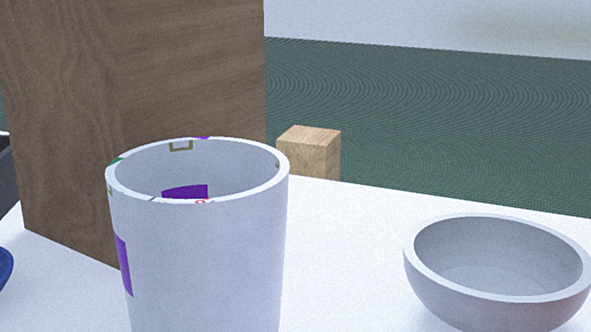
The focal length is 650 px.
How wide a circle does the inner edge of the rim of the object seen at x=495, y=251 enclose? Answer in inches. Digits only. 2.8
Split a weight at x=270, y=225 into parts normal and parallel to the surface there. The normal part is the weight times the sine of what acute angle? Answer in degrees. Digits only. 3
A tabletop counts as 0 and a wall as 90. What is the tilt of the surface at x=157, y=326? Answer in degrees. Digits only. 86
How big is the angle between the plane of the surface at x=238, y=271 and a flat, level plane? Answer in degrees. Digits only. 87
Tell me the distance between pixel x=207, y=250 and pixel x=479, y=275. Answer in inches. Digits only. 5.8
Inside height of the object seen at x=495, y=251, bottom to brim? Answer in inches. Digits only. 0.9
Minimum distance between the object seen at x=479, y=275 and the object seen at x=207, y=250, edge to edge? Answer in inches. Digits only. 2.1
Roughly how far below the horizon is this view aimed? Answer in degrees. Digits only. 21
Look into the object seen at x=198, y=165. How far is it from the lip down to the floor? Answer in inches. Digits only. 2.7
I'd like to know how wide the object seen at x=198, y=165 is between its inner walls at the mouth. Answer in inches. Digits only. 2.6
